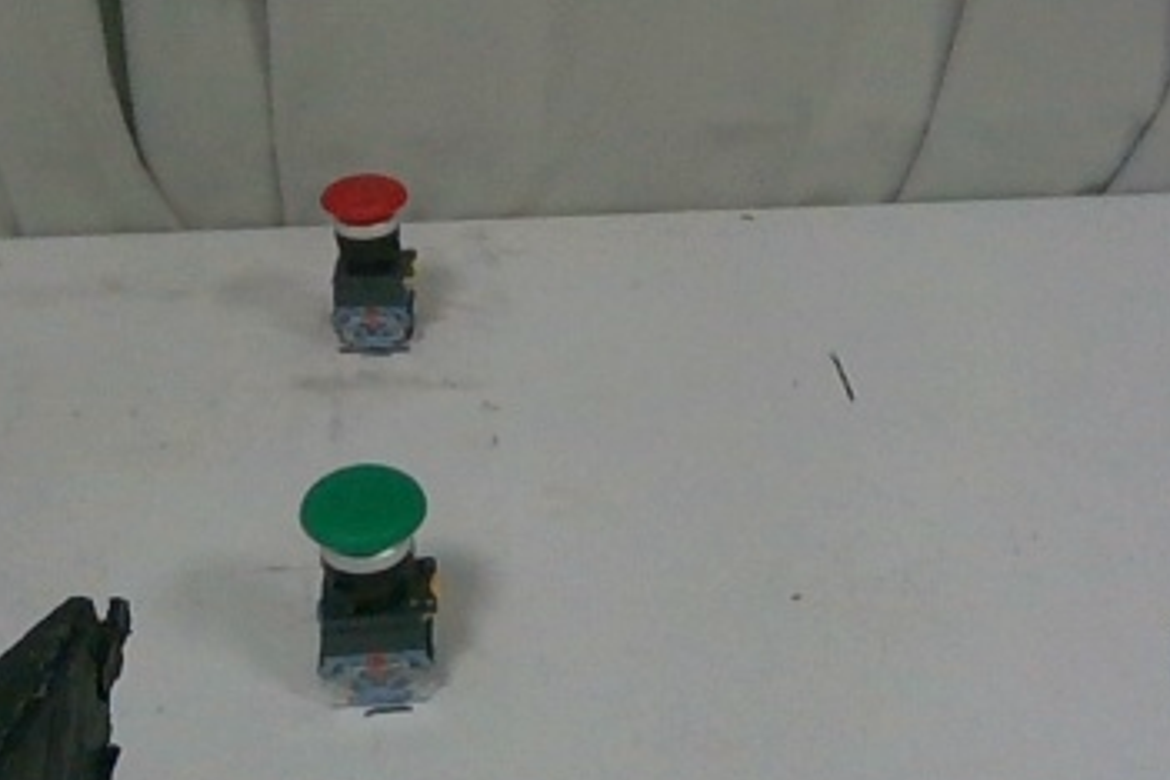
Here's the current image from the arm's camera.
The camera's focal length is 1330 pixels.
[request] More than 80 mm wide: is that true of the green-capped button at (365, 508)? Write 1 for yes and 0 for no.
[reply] 0
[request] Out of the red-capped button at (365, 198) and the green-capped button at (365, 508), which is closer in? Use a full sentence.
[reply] In this photo, of the red-capped button at (365, 198) and the green-capped button at (365, 508), the one closer to the camera is the green-capped button.
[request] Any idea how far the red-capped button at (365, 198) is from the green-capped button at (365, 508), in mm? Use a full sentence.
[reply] The direct distance between the red-capped button at (365, 198) and the green-capped button at (365, 508) works out to 213 mm.
